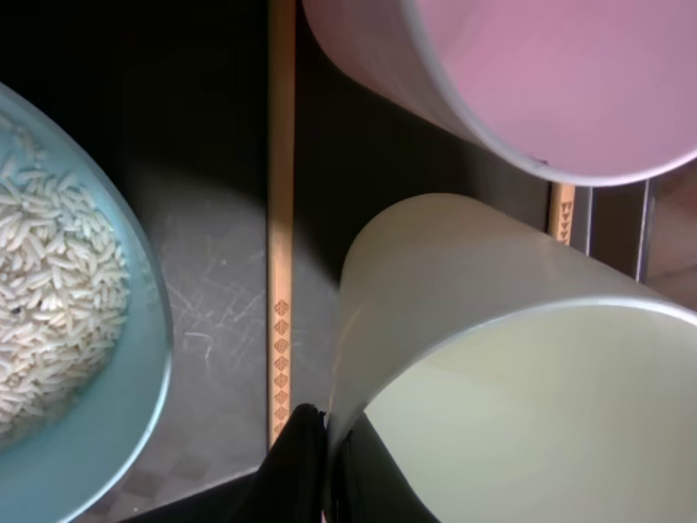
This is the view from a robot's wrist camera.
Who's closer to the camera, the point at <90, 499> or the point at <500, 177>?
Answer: The point at <90, 499>.
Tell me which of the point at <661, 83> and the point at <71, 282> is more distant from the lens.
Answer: The point at <71, 282>.
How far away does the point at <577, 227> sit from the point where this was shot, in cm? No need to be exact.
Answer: 18 cm.
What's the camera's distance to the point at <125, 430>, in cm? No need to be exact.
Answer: 11 cm.
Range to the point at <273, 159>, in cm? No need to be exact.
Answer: 14 cm.
